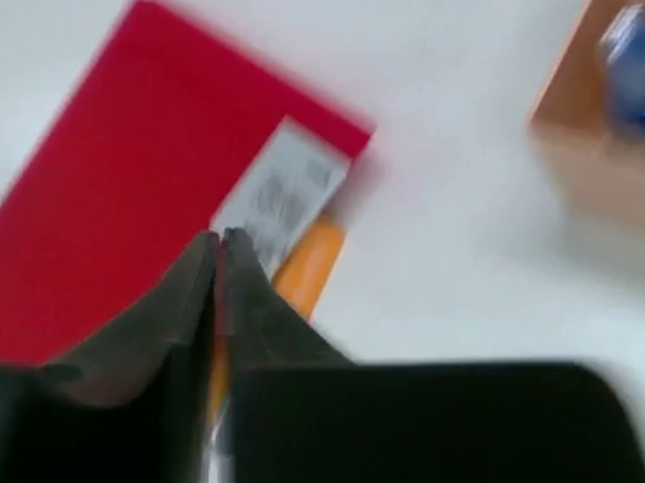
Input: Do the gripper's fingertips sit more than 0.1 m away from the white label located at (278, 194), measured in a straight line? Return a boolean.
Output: true
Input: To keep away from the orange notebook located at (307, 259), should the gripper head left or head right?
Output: left
